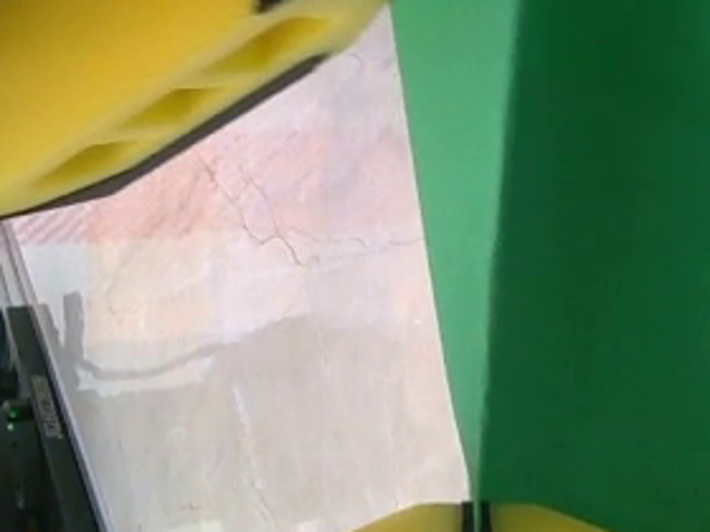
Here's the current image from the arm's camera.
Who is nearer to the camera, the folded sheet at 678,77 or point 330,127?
the folded sheet at 678,77

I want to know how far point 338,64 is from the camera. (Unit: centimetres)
16 centimetres

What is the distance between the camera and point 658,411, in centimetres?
8 centimetres

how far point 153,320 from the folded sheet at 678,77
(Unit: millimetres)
226 millimetres

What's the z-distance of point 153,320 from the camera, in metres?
0.28 metres

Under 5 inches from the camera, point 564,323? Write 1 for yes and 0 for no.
1

